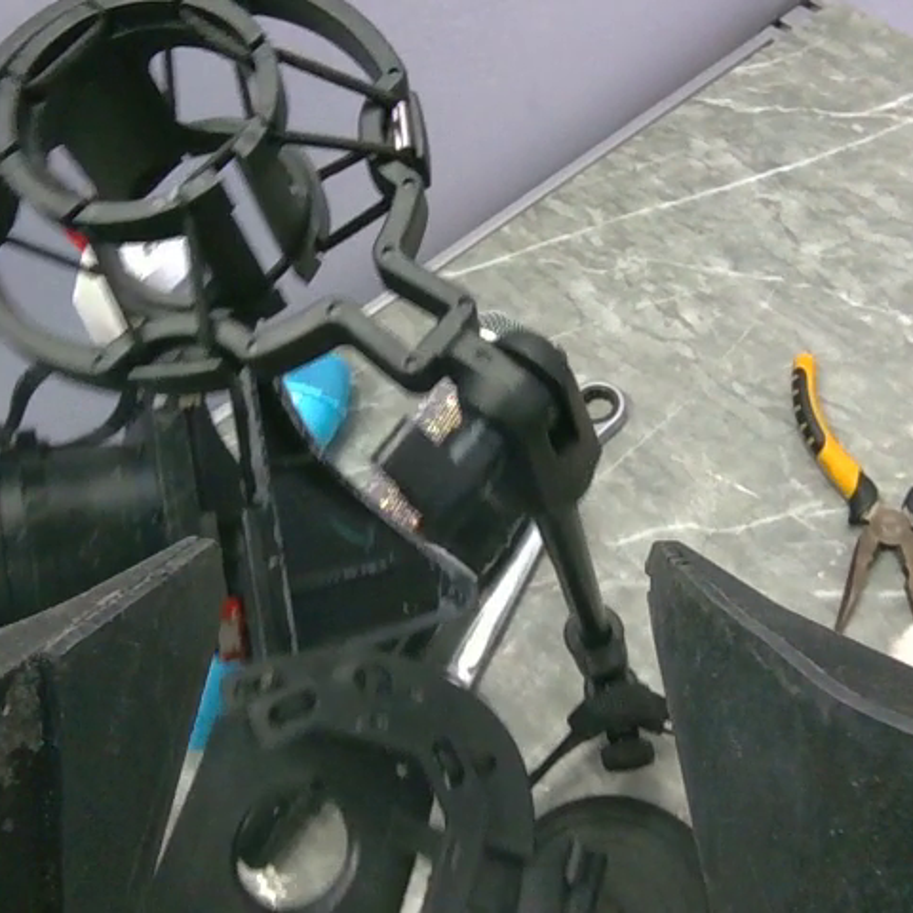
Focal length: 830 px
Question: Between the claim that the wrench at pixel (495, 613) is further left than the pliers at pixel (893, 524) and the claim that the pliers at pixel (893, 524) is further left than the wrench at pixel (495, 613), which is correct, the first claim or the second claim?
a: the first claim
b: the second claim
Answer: a

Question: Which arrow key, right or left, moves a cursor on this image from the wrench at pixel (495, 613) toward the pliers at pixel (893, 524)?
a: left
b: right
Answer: b

